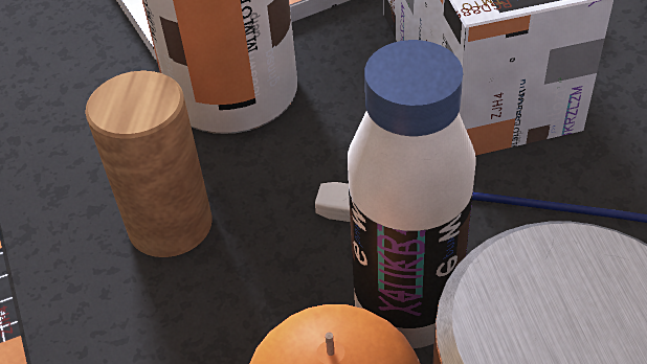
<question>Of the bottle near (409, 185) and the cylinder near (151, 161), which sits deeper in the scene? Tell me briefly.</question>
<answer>The cylinder is the more distant one.</answer>
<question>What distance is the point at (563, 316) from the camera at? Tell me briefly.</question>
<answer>Roughly 9.0 inches.</answer>
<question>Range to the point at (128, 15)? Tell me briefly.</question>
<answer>About 19.7 inches from the camera.</answer>
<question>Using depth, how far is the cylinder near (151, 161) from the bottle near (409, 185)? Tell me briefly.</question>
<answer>About 4.4 inches, straight-line.</answer>
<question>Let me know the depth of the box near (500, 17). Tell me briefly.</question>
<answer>Roughly 14.1 inches.</answer>
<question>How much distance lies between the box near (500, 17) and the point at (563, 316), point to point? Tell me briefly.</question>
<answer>6.5 inches or so.</answer>
